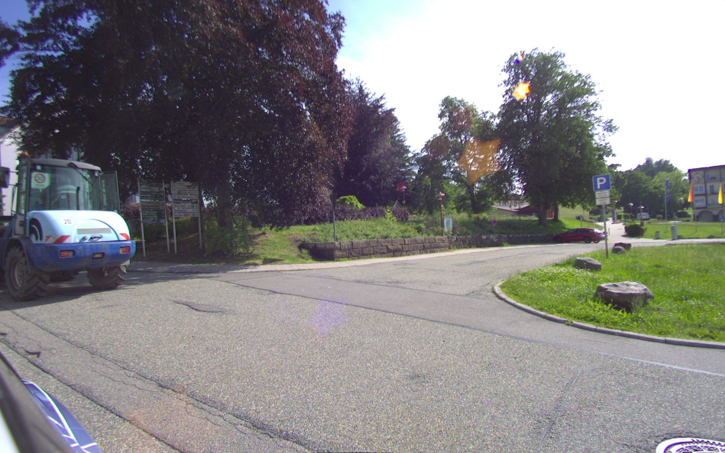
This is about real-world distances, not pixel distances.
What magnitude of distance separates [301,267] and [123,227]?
6458 mm

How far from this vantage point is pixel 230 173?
13181mm

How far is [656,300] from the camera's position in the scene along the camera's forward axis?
236 inches

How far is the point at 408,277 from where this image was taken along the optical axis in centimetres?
1020

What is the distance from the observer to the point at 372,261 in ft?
51.9

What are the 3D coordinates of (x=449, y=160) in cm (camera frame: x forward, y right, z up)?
(6979, 1719, 1173)

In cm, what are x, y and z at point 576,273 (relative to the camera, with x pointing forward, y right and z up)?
(897, 523, -111)

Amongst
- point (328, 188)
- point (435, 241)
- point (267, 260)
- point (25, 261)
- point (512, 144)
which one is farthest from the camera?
point (512, 144)

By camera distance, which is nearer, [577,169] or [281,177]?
[281,177]

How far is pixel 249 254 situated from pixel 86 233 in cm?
773

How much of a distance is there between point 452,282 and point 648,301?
3.99 m

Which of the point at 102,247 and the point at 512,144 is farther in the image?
the point at 512,144

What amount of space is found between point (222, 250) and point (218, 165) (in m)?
3.57

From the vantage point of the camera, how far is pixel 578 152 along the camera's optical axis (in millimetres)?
42502

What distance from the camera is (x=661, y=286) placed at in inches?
300

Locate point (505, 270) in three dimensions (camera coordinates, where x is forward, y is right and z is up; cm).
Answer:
(1096, 434, -128)

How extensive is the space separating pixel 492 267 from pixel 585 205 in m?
40.0

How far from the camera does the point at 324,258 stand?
15394 mm

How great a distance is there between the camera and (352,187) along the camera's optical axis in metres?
58.1

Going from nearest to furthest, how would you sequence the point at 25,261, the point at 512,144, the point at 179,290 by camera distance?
the point at 25,261 < the point at 179,290 < the point at 512,144

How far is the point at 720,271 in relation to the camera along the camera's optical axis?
9.43 metres

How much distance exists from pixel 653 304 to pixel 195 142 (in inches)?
454

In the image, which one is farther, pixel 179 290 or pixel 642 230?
pixel 642 230
